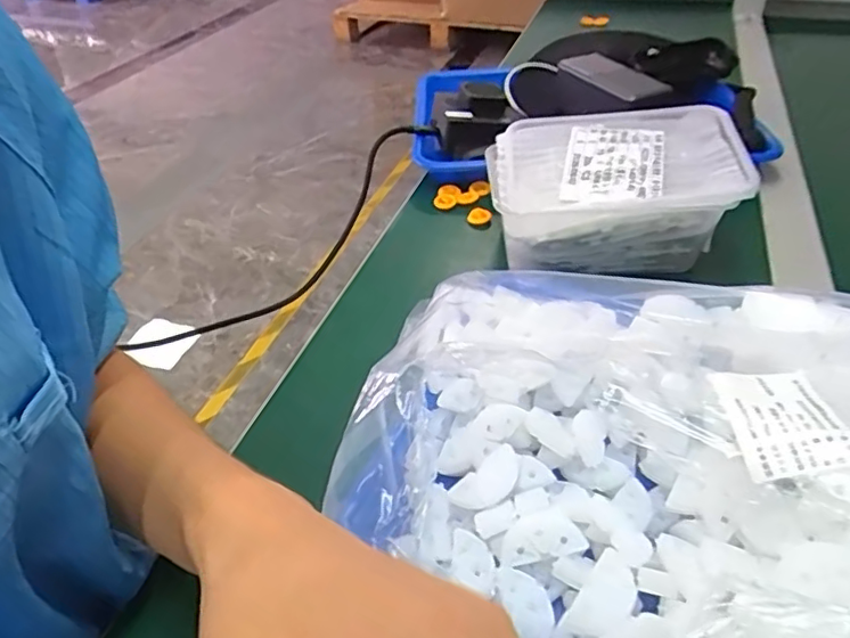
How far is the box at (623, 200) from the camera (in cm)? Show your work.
Endpoints: (493, 204), (759, 183)
Physical span ≈ 20.7 cm
Apparent span = √((759 − 493)² + (204 − 183)²) = 267 px
Focal length ≈ 640 px
Distance = focal length × physical span ÷ apparent span = 640 × 20.7 ÷ 267 = 49.6 cm
